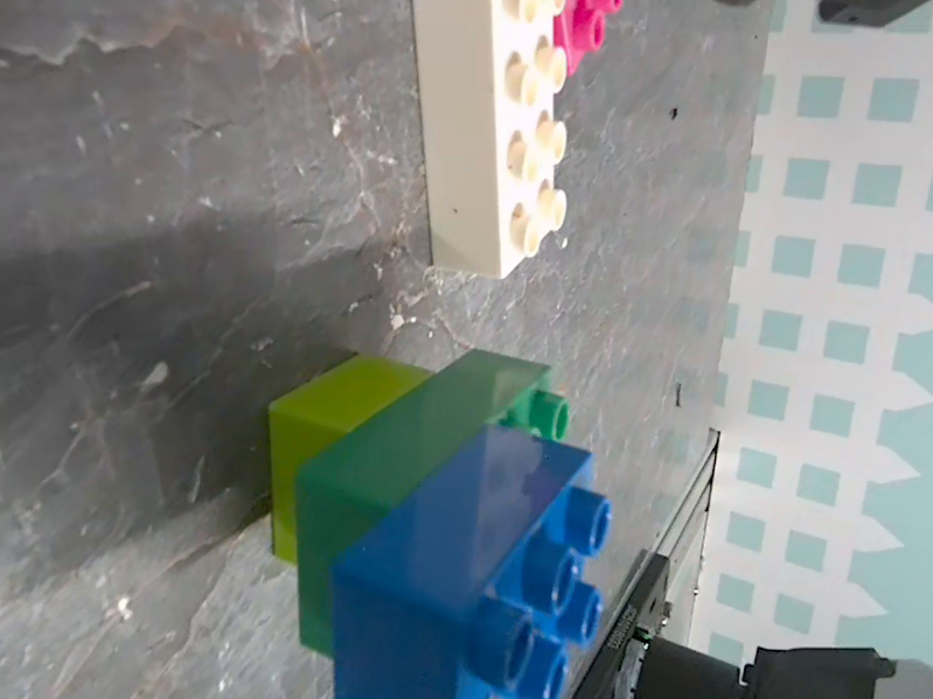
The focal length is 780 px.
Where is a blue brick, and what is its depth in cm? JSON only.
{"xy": [465, 595], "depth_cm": 10.4}
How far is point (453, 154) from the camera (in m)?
0.177
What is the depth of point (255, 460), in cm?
14.5
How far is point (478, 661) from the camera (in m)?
0.103
